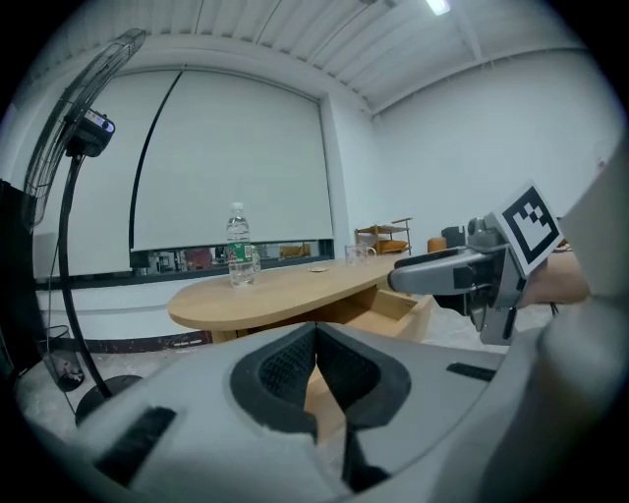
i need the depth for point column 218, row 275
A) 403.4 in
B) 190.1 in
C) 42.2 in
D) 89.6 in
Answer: C
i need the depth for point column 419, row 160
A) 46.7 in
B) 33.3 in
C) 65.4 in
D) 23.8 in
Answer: C
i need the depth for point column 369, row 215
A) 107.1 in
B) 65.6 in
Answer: B
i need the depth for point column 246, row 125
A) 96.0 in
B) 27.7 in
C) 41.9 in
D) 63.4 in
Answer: C
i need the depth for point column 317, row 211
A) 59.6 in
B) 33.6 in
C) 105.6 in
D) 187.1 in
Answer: A
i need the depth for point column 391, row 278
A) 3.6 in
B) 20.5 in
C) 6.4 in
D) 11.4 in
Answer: C
